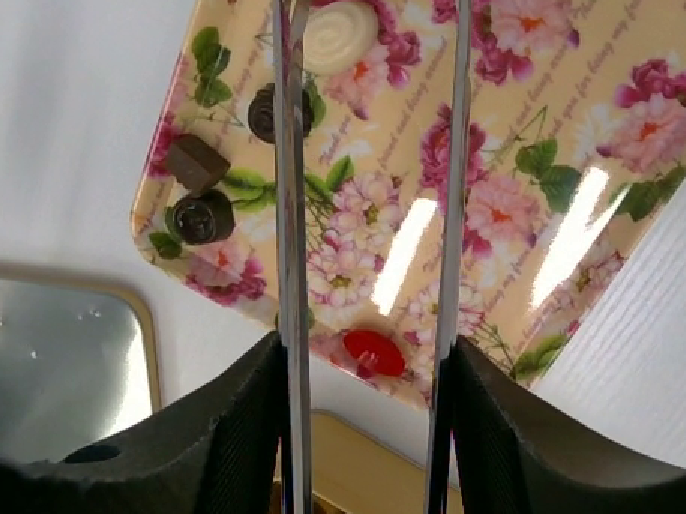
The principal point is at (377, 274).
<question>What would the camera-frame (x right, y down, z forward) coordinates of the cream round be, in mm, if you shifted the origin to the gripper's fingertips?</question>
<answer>(-12, -117, 95)</answer>
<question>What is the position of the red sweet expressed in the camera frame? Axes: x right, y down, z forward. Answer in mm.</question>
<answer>(-1, 39, 290)</answer>
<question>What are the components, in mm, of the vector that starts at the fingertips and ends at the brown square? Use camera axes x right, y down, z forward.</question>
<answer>(-80, -69, 118)</answer>
